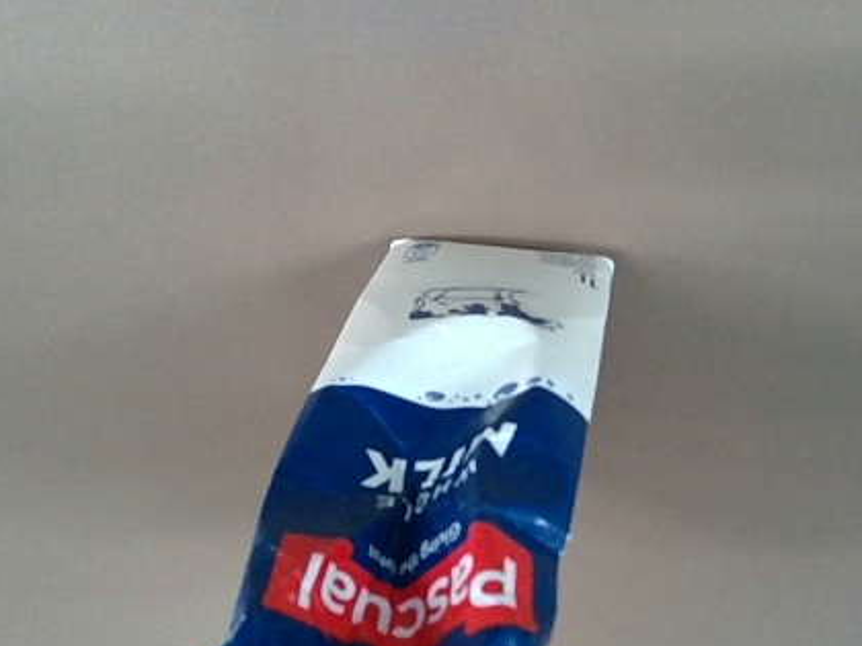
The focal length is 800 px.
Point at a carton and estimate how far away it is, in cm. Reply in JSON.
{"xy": [434, 511], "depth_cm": 14.5}
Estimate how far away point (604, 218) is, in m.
0.268
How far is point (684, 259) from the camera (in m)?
0.273
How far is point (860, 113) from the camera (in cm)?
24.5
